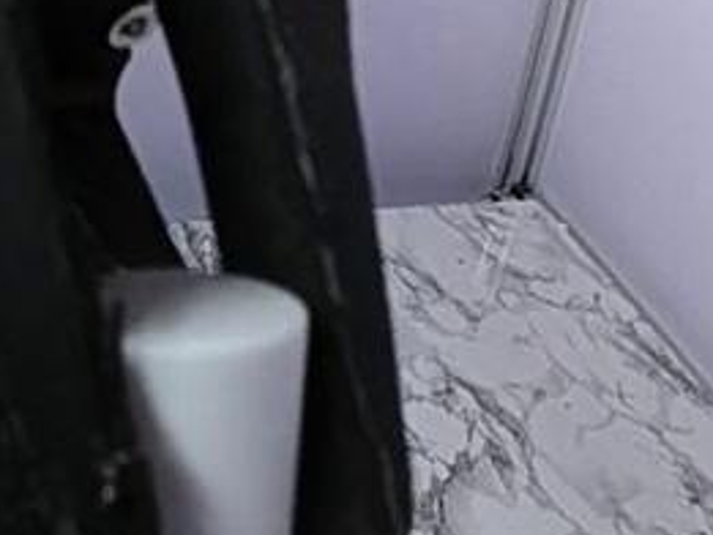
line length the point at (460,96) to the point at (416,454) (millimeters) = 416
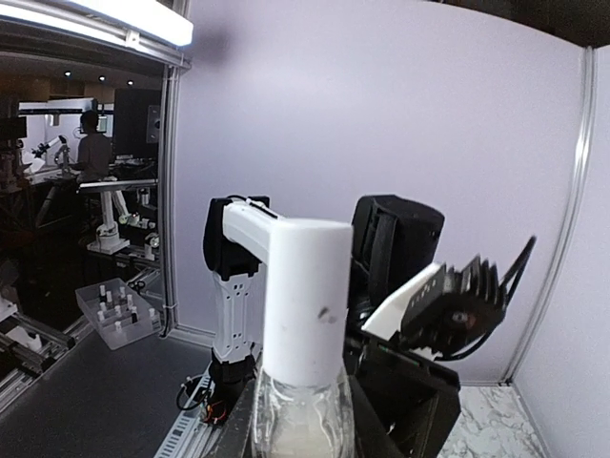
line length the point at (463,364) to the point at (171,287) (millimeters) = 855
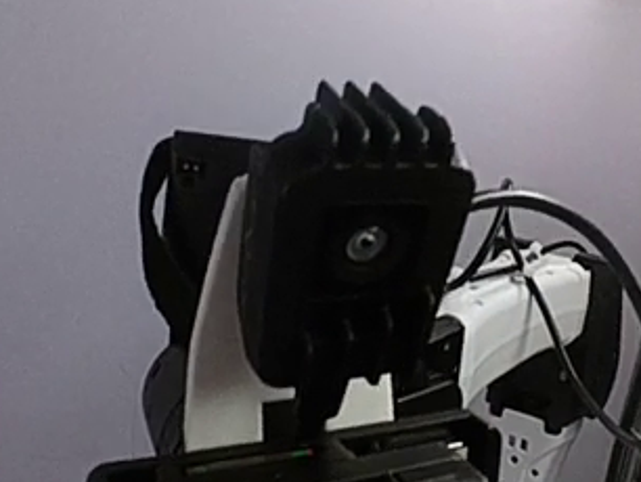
line length the point at (141,28) to the point at (298,330) (millimeters) = 548
